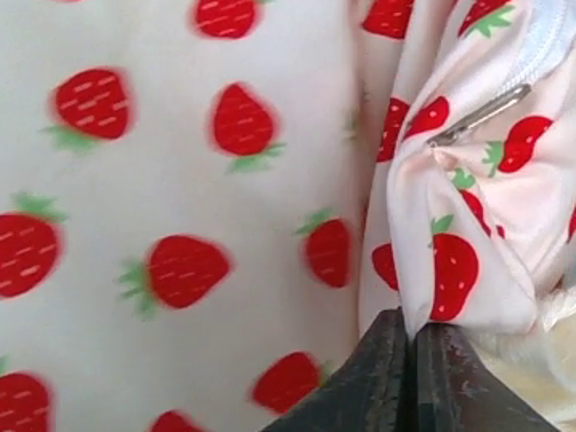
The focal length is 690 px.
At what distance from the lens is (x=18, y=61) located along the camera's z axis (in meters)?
0.165

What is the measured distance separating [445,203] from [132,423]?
8.9cm

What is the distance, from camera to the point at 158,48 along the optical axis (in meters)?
0.170

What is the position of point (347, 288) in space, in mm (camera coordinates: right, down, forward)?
(15, 17, 164)

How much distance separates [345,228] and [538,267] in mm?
47

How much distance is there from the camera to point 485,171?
0.433 ft

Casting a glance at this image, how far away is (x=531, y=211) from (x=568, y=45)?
3.5 centimetres

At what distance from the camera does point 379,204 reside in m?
0.139

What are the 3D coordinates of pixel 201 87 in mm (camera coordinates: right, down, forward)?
(-19, -30, 169)

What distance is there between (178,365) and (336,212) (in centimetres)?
5.0

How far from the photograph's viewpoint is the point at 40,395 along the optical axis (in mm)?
160

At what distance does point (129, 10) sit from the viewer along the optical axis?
0.559 feet

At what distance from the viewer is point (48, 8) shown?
16.7cm

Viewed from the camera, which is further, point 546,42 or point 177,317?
point 177,317

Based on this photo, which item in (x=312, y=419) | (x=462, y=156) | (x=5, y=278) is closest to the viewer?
(x=312, y=419)

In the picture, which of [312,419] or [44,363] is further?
[44,363]

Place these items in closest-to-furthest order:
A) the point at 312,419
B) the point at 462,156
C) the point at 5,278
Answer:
the point at 312,419, the point at 462,156, the point at 5,278

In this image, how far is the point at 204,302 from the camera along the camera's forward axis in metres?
0.166

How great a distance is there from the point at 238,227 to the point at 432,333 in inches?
2.43

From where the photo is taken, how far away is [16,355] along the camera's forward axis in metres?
0.159

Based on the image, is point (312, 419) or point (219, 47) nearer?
point (312, 419)

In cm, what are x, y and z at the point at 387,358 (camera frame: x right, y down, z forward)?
(1.6, 2.3, 10.8)
